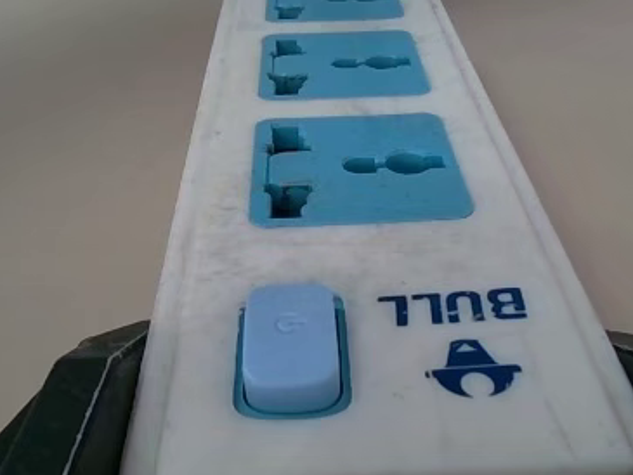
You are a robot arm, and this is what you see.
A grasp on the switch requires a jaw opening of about 11 millimetres.
